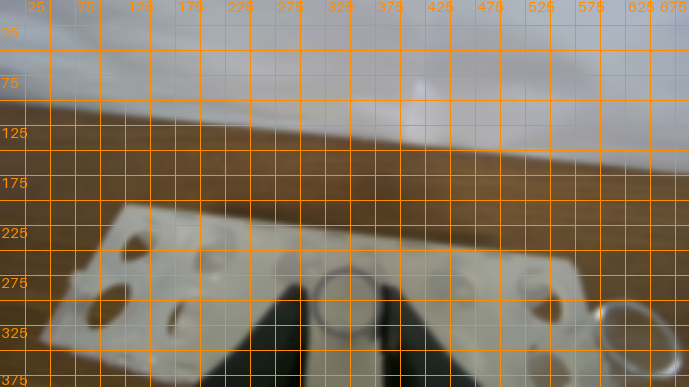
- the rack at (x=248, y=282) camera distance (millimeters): 127
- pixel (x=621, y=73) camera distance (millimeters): 220
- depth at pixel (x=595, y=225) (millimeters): 247
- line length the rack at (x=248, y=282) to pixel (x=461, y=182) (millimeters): 193
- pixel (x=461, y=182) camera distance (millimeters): 269
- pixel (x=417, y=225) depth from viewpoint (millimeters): 246
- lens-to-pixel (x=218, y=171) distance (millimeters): 277
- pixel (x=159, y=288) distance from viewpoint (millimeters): 126
